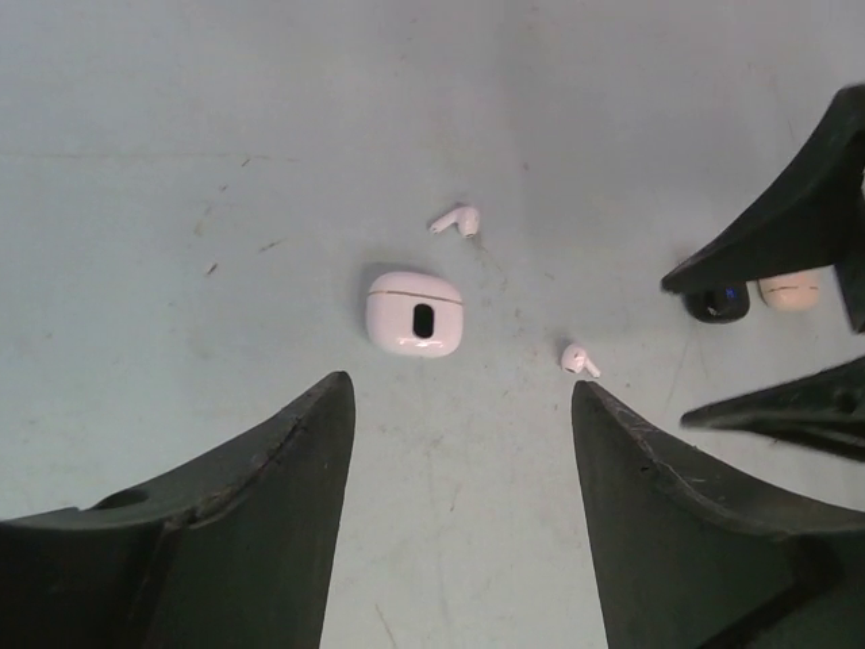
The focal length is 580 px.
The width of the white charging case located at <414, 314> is 5.2 cm.
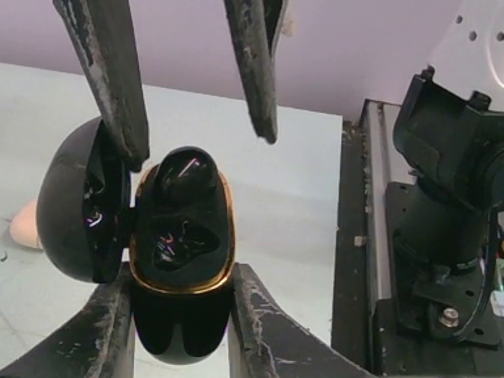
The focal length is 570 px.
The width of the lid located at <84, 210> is 1.9 cm.
